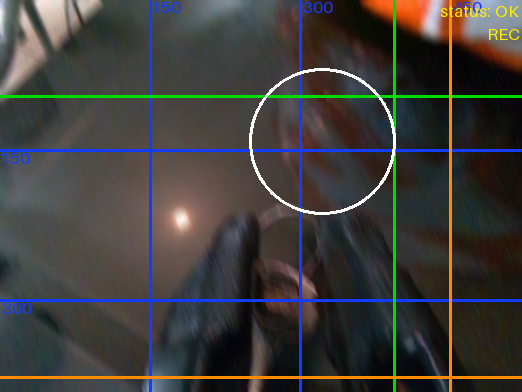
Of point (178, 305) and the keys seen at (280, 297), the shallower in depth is point (178, 305).
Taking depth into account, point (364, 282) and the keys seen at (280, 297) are 3.4 centimetres apart.
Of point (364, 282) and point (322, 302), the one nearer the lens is point (364, 282).
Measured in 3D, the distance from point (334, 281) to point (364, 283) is 1.1 centimetres.
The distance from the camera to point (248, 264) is 7.5 centimetres.
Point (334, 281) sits 7.6 centimetres from the camera.
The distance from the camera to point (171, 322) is 6.2 centimetres.
